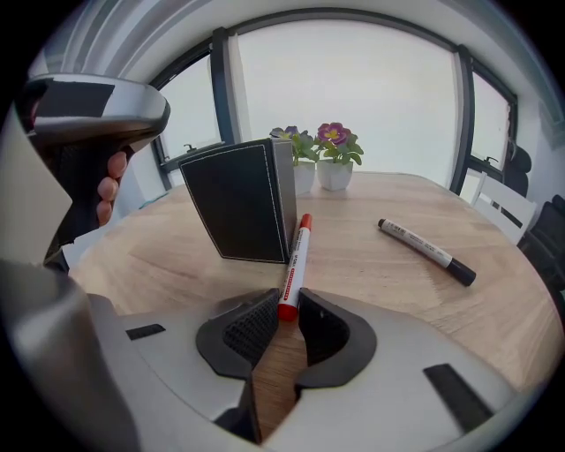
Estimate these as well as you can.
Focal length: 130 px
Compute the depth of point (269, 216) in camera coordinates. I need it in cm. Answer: ~10.7 cm
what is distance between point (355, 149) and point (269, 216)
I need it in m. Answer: ~0.254 m
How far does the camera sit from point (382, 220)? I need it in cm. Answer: ~16.7 cm
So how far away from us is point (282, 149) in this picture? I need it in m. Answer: ~0.104 m
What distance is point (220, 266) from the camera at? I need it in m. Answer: ~0.145 m
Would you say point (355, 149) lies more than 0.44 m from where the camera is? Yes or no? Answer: no
